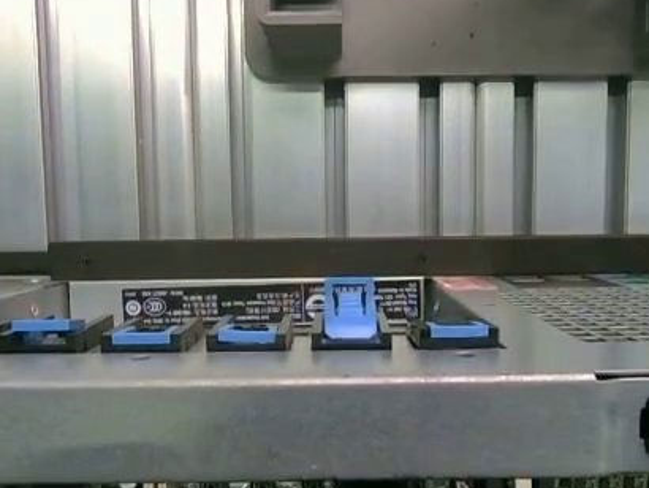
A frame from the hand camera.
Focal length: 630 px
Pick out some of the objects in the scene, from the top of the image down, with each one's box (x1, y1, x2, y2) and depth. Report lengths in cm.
1. blue plastic latch: [323, 277, 378, 339]; 13.7 cm
2. blue plastic latch: [11, 318, 85, 334]; 12.2 cm
3. blue plastic latch: [427, 322, 492, 339]; 12.0 cm
4. blue plastic latch: [111, 328, 173, 347]; 11.9 cm

